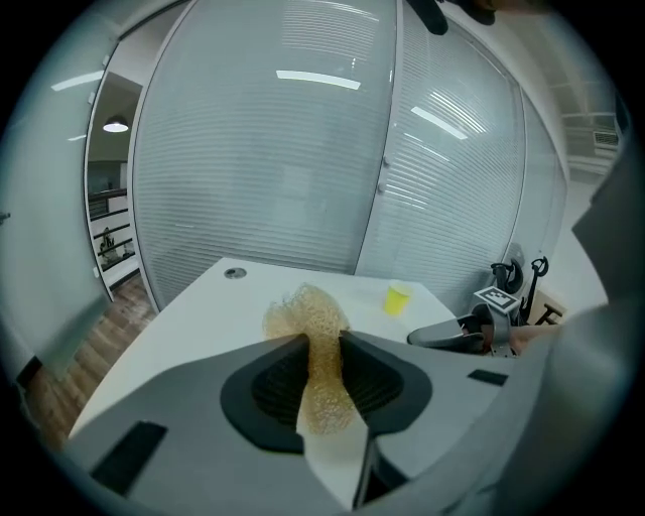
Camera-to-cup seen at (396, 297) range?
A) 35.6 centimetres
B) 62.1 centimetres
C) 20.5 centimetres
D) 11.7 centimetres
A)
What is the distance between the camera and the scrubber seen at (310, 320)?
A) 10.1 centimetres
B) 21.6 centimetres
A)
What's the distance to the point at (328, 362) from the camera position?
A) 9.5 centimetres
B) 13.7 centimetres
A)
